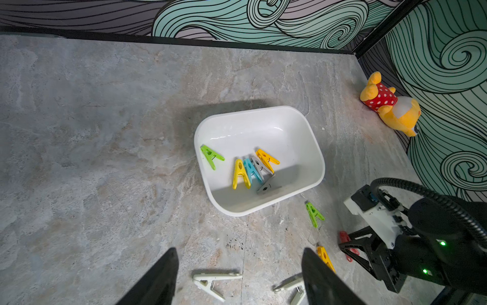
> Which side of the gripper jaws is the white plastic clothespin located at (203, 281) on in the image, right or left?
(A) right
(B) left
B
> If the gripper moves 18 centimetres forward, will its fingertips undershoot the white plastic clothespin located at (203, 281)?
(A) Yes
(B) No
B
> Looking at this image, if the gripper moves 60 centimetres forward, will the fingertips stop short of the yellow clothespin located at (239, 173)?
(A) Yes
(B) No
B
